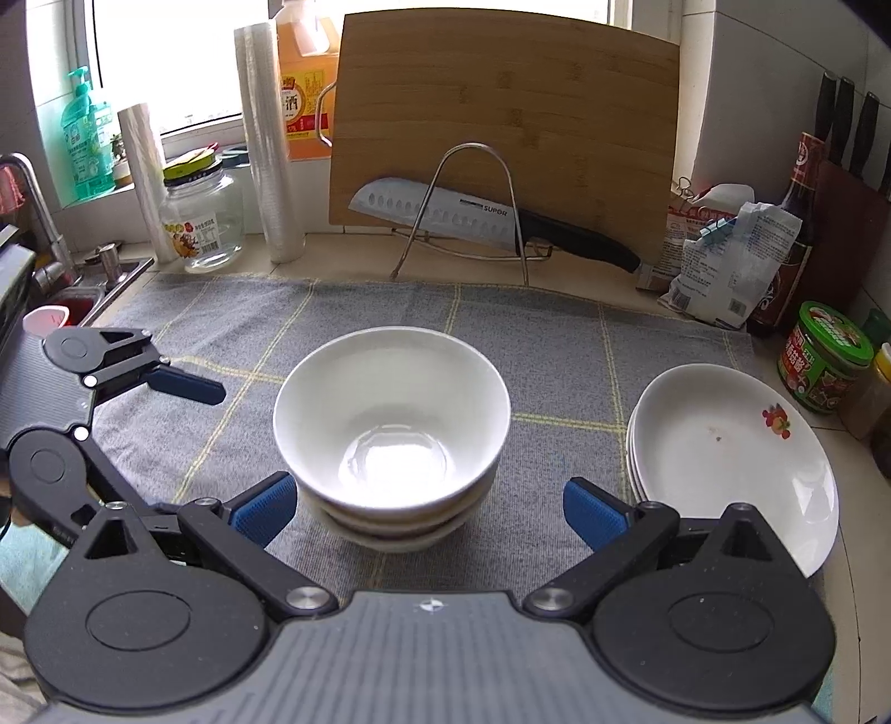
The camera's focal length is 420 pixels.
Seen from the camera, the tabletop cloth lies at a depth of 36 centimetres.
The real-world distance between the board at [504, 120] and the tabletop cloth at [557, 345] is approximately 23 centimetres.
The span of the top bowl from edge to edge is 11 centimetres.
